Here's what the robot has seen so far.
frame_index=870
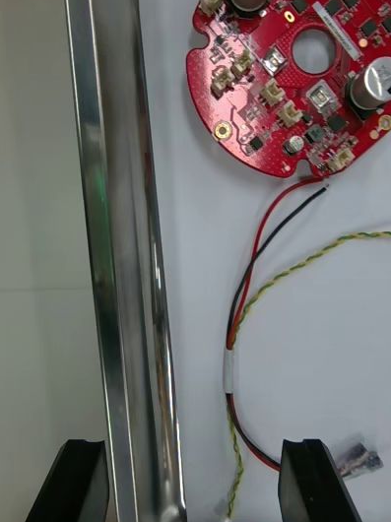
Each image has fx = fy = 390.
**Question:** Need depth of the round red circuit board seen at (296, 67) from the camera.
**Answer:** ~15.9 centimeters.

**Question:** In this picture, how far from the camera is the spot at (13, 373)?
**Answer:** ~21.6 centimeters.

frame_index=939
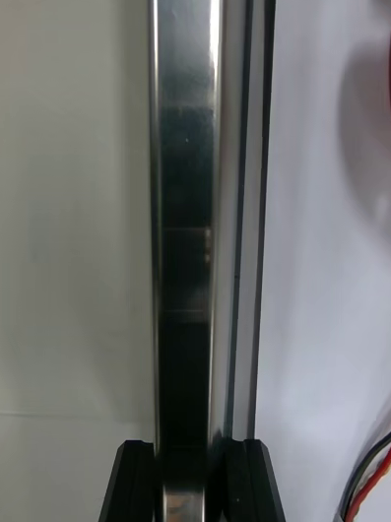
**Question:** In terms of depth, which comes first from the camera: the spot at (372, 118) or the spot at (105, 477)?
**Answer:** The spot at (372, 118).

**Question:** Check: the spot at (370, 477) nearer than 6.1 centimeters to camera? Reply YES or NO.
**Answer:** NO.

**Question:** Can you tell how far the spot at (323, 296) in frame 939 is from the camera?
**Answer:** ~9.9 centimeters.

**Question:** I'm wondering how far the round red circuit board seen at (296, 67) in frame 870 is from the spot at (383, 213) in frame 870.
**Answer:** ~7.5 centimeters.

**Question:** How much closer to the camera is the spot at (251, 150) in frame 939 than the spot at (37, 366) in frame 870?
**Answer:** 12.4 centimeters.

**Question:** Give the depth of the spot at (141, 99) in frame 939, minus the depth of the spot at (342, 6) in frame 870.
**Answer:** -7.0 centimeters.

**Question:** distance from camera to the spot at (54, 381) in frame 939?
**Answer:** ~10.9 centimeters.

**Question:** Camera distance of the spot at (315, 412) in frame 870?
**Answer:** ~20.0 centimeters.

